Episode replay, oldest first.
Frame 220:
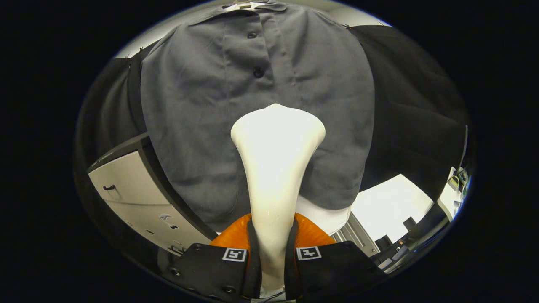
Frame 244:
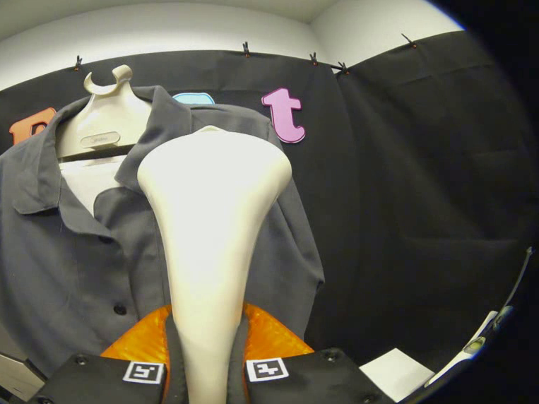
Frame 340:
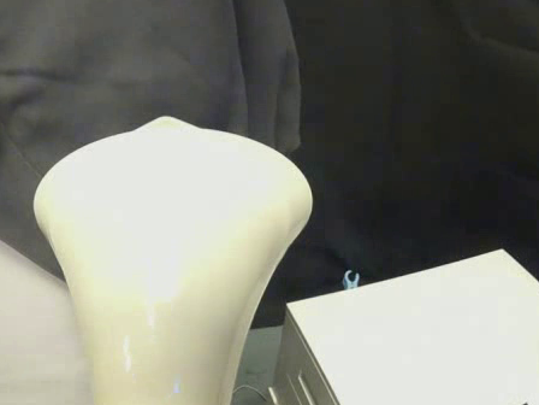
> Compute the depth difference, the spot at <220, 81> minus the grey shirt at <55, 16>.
2.5 inches
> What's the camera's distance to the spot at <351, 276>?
56.0 inches
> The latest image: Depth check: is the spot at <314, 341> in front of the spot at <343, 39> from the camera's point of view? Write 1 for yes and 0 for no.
1
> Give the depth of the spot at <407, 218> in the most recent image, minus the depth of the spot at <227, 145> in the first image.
40.1 inches
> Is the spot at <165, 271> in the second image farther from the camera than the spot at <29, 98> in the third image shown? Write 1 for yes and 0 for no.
1
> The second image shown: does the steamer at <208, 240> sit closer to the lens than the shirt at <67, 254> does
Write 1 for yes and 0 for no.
1
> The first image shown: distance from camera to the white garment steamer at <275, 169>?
4.4 inches
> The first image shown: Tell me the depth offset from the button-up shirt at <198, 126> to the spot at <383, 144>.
24.8 inches
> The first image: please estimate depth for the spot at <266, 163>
4.5 inches
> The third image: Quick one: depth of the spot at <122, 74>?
7.6 inches
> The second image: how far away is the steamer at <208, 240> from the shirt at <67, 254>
7.6 inches
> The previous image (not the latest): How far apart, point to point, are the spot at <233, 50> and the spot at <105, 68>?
25.0 inches
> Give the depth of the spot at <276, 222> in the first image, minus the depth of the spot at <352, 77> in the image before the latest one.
-38.4 inches
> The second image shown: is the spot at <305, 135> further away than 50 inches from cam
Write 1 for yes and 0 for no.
0
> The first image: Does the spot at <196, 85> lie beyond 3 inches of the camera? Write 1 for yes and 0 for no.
1
